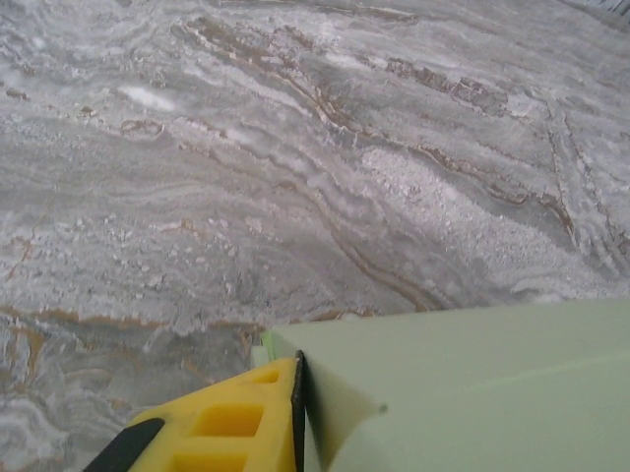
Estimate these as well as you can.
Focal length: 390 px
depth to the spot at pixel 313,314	7.4 inches
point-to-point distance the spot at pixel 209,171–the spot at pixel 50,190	3.0 inches
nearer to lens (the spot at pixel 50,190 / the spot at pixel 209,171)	the spot at pixel 50,190
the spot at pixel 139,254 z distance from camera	7.0 inches
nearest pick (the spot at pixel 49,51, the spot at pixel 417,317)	the spot at pixel 417,317
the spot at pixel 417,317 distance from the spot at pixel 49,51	10.1 inches
